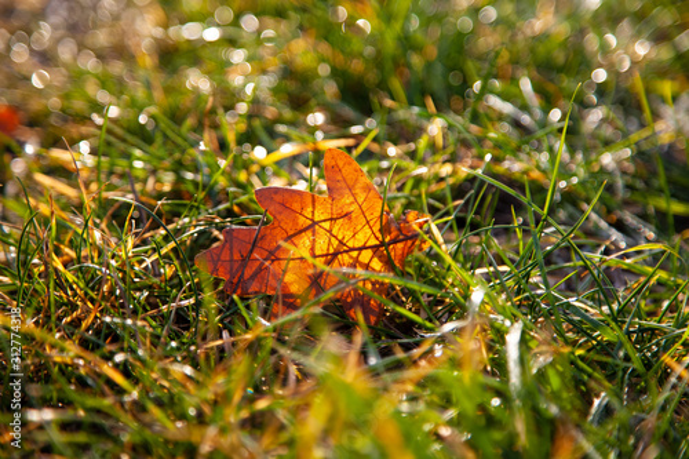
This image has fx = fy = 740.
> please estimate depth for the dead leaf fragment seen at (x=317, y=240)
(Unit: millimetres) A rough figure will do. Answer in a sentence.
The distance from the camera to the dead leaf fragment seen at (x=317, y=240) comes out to 272 millimetres.
